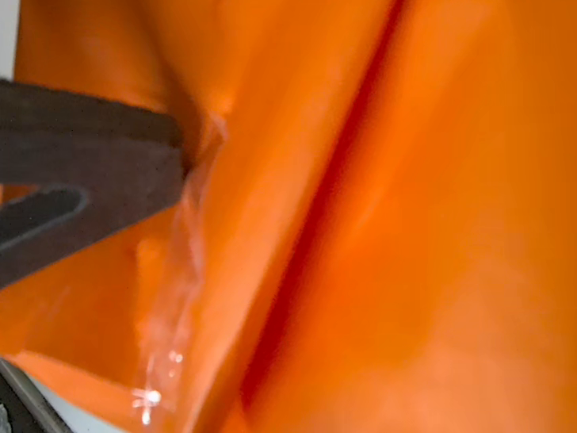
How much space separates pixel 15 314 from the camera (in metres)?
0.10

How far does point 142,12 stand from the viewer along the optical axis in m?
0.09

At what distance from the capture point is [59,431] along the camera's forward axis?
1.266 feet

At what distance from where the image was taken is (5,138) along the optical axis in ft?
0.21

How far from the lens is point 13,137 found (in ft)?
0.22

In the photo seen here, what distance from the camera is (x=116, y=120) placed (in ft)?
0.24

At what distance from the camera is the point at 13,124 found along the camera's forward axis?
0.215 feet

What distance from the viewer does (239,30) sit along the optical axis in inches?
2.79

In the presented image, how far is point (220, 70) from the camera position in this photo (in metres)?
0.07
